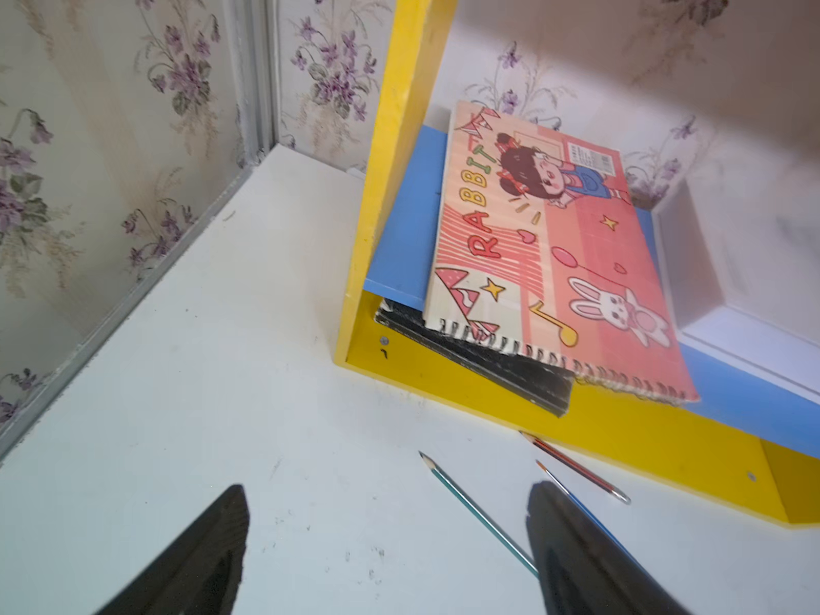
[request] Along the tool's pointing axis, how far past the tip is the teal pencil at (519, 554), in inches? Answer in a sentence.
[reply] Along the tool axis, the teal pencil at (519, 554) sits beyond the tool tip by 4.4in.
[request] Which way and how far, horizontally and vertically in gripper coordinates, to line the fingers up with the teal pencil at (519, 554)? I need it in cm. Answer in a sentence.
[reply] The in-plane displacement from the gripper axis to the teal pencil at (519, 554) amounts to 11.0cm to the right and 22.6cm down.
